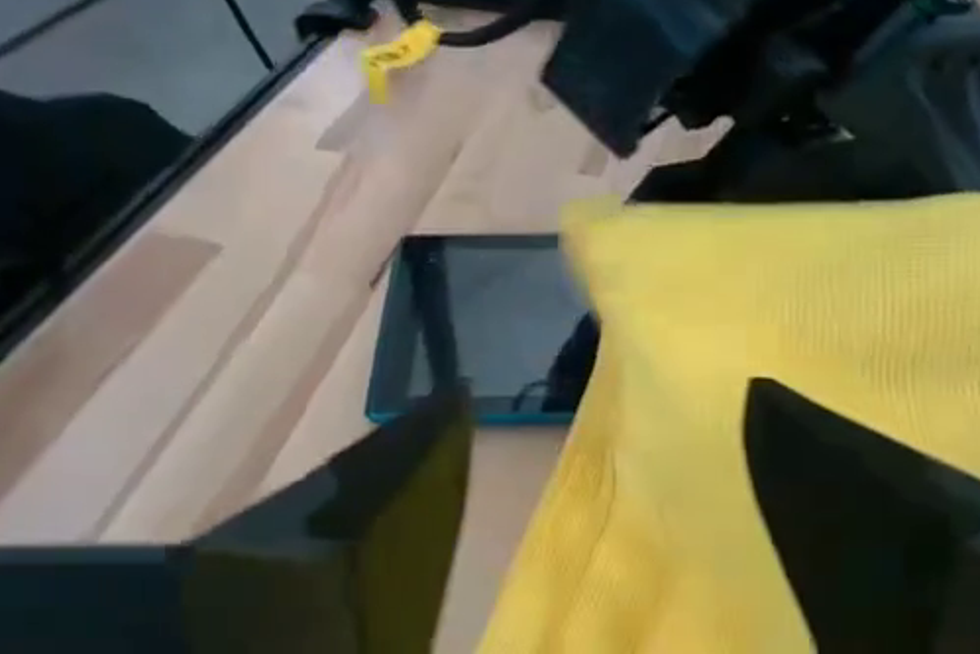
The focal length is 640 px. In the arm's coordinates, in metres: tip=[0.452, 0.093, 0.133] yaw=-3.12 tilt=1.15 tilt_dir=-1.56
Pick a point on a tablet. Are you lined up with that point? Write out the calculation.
Tablet: at (486, 327)
Where the gripper would land if lowered vertically: below the picture
Offset right in the picture ≈ -0.038 m
Offset up in the picture ≈ 0.135 m
Picture right, in the arm's axes = (cos(yaw), sin(yaw)) = (cos(-3.12), sin(-3.12)) = (-1.000, -0.022)
Picture up, in the arm's axes = (-sin(yaw), cos(yaw)) = (0.022, -1.000)
Move = offset right × picture right + offset up × picture up = -0.038 × (-1.000, -0.022) + 0.135 × (0.022, -1.000) = (0.041, -0.134) m
Goal = tip + move = (0.452, 0.093) + (0.041, -0.134) = (0.493, -0.041) m
Length of the move = √(0.041² + (-0.134)²) = 0.140 m
Lined up (within 0.02 m)? 0.140 ≥ 0.02, so no
